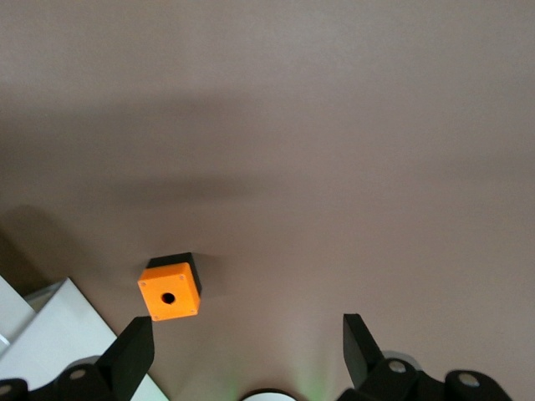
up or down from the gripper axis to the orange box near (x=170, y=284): down
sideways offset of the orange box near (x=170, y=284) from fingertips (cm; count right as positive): -13
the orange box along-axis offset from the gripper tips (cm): 31
